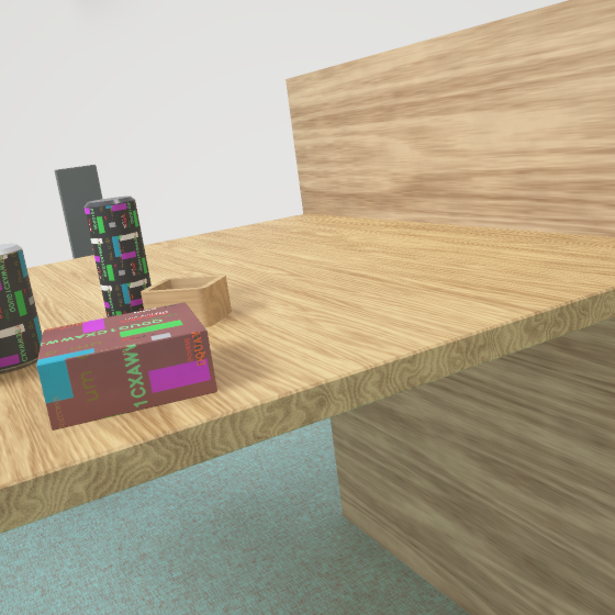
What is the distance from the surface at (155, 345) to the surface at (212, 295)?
9 in
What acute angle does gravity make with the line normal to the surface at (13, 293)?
90 degrees
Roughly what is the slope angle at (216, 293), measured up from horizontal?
90 degrees
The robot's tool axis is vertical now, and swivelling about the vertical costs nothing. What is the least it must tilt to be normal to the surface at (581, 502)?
90 degrees
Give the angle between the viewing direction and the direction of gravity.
76 degrees
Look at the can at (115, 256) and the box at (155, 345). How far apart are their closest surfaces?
6 in
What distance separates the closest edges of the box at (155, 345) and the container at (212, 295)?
4 in
